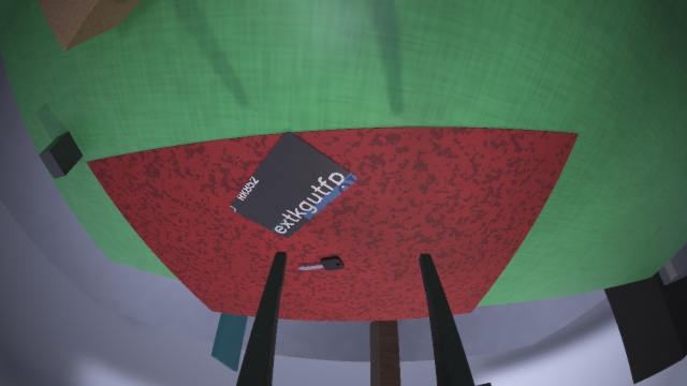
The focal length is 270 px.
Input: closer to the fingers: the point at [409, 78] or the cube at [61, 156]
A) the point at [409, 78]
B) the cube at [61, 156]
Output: A)
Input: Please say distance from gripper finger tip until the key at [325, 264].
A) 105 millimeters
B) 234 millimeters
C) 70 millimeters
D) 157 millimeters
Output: A)
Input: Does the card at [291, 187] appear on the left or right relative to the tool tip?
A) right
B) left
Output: B)
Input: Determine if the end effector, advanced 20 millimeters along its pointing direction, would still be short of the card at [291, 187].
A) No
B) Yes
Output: B)
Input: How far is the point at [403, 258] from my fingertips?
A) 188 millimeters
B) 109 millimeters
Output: B)
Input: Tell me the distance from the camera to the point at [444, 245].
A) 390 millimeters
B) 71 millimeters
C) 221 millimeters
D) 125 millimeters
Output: C)
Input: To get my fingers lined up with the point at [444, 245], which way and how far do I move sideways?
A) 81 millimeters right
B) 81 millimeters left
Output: A)
